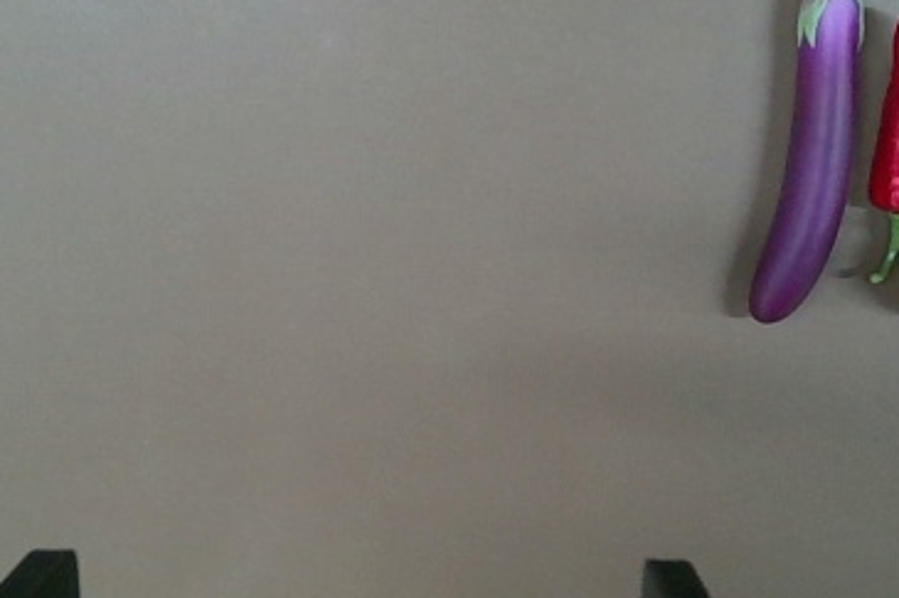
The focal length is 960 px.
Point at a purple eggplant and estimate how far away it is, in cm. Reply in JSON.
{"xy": [816, 183], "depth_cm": 59.5}
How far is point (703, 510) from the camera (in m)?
0.682
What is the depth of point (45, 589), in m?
0.137
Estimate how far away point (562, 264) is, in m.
0.650
